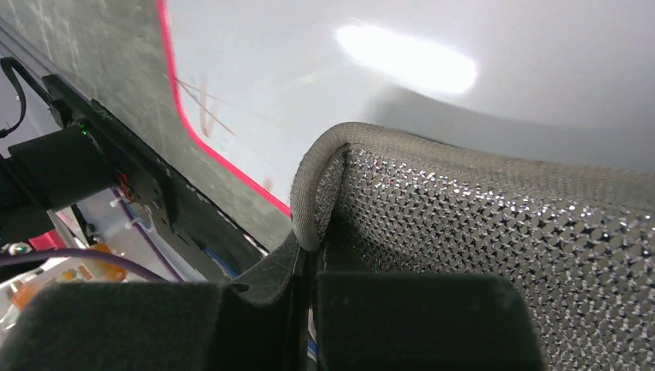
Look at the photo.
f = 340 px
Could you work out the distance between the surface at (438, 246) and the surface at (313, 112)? I get 2.7 inches.
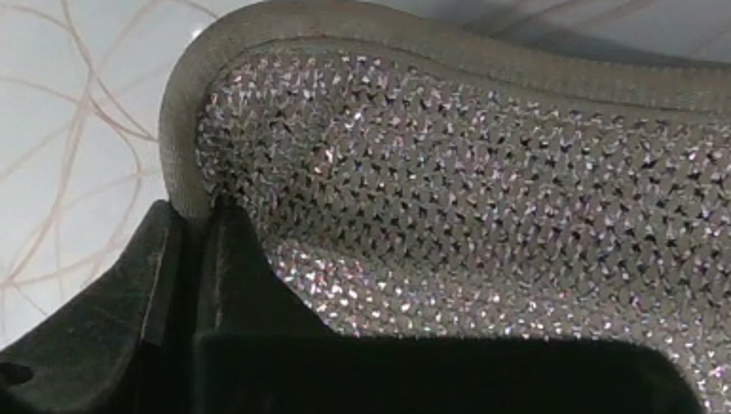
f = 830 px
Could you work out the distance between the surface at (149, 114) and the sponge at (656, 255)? I get 4.6 inches.
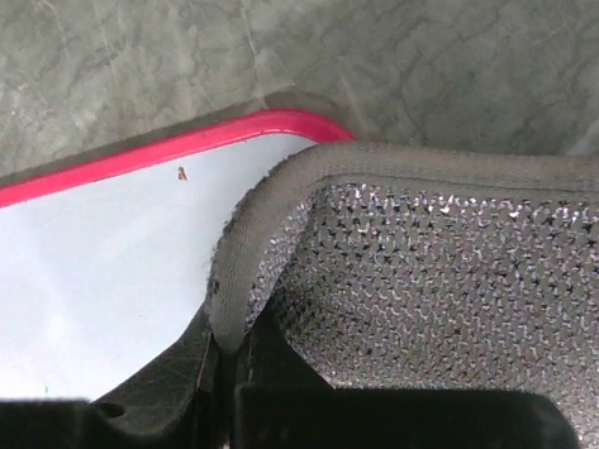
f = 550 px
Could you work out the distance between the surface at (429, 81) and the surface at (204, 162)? I get 2.4 inches.
